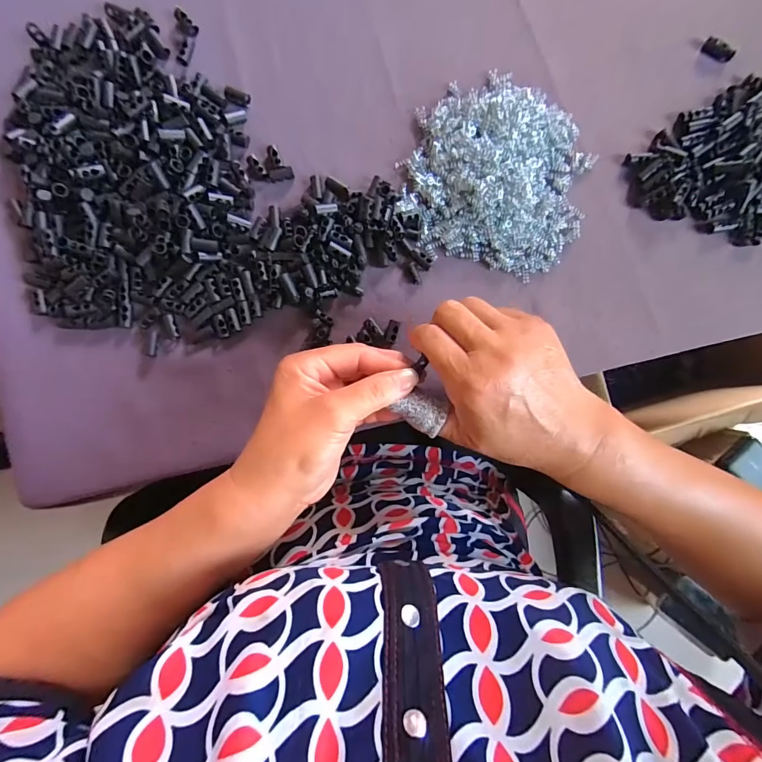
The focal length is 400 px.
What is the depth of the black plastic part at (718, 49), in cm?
32.6
